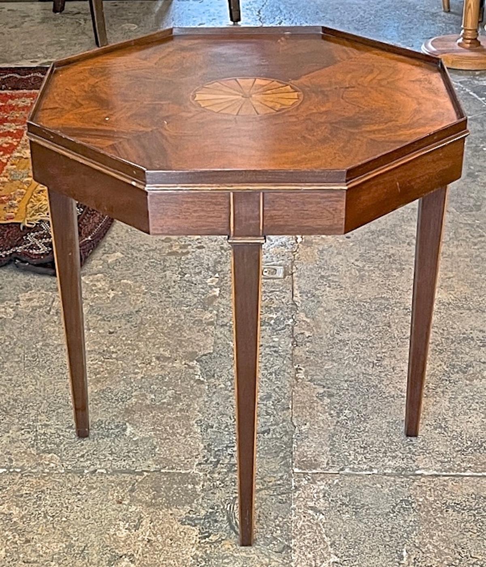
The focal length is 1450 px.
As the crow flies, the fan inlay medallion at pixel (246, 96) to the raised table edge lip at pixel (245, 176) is 0.3 m.
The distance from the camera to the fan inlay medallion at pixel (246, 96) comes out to 2.3 m.
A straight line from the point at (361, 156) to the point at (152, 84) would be 0.4 m long.
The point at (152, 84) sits 2.3 m from the camera.
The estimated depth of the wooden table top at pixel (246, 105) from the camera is 2.2 m.
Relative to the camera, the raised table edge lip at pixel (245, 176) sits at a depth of 2.0 m.
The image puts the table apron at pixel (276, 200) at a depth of 2.0 m.
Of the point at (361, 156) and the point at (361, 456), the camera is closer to the point at (361, 156).
